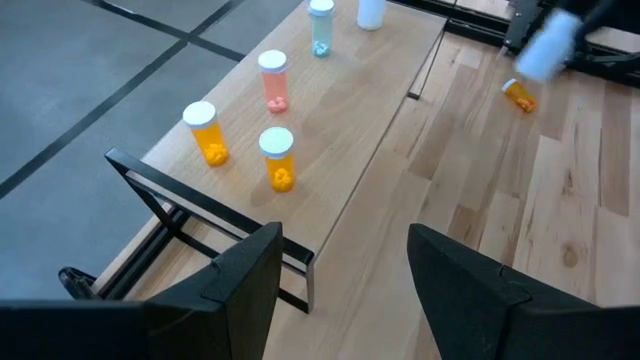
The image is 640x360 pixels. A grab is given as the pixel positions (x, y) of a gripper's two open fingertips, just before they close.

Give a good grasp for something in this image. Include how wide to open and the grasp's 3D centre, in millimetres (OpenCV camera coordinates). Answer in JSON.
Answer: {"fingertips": [[501, 84], [537, 112]], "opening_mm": 80, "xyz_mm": [346, -149, 564]}

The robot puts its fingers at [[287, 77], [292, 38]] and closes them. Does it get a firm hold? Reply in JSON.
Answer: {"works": false, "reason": "finger_hits_object"}

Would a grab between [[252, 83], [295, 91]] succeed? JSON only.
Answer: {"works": true}

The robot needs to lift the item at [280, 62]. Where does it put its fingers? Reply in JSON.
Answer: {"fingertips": [[251, 85], [298, 81]]}

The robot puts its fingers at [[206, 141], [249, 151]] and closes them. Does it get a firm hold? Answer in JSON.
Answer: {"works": false, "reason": "finger_hits_object"}

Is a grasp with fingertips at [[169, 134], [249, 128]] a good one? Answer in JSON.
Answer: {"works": true}

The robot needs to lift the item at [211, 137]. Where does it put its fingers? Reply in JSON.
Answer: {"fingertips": [[181, 145], [234, 127]]}

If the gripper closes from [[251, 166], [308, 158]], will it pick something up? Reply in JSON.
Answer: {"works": true}

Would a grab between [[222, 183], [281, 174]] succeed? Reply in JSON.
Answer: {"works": false, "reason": "finger_hits_object"}

